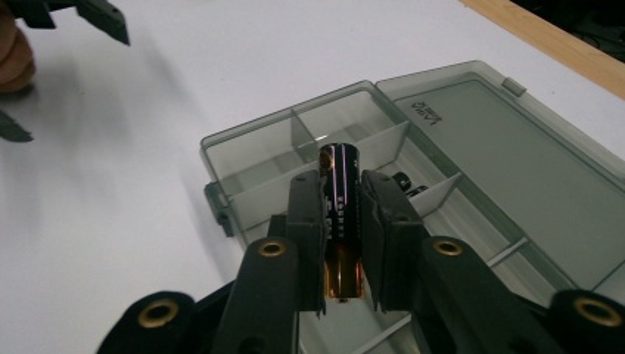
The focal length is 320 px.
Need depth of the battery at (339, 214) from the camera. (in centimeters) 9.6 cm
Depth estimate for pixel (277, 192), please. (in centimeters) 19.4 cm
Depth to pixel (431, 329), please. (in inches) 2.6 in
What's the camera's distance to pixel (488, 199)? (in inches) 7.1 in
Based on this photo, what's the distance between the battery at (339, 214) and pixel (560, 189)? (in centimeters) 22.3 cm
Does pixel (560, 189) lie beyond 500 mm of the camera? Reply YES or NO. NO
